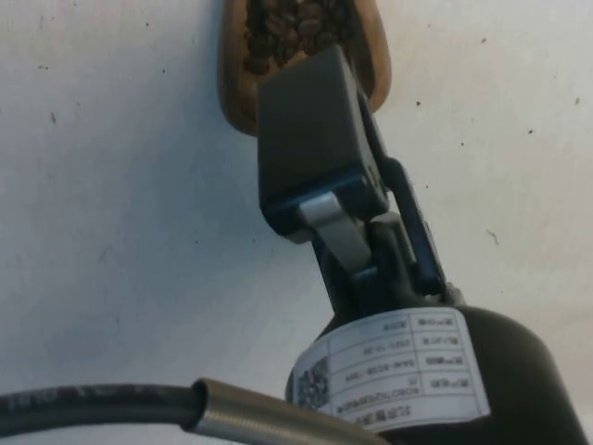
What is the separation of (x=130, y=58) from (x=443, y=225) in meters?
0.20

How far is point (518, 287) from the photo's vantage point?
38.4cm

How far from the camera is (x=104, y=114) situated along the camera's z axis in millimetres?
264

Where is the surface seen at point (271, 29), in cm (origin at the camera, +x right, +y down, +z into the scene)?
(-1.1, -8.7, 24.2)

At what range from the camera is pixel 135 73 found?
0.25 meters

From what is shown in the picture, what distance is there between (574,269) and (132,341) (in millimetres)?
295

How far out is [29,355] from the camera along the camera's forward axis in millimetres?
359

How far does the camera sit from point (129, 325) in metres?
0.35

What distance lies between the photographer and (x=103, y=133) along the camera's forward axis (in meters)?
0.27

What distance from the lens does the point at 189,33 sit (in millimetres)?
246

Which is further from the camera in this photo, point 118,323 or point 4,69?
point 118,323

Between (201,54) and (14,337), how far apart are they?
216 millimetres

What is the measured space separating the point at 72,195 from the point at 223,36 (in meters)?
0.12

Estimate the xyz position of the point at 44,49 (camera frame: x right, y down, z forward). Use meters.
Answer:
(-0.108, -0.078, 0.242)

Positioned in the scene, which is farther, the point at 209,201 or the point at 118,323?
the point at 118,323

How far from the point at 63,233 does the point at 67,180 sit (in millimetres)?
35

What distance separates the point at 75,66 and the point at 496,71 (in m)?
0.20

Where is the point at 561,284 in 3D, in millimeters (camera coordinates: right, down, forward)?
(179, 35, 387)

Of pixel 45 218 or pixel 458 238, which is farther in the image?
pixel 458 238

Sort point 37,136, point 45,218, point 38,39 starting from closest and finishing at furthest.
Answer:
point 38,39 → point 37,136 → point 45,218

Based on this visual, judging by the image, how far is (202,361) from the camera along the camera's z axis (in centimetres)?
38.7

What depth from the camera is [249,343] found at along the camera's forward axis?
382 mm

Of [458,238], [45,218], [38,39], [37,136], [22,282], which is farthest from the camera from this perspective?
[458,238]
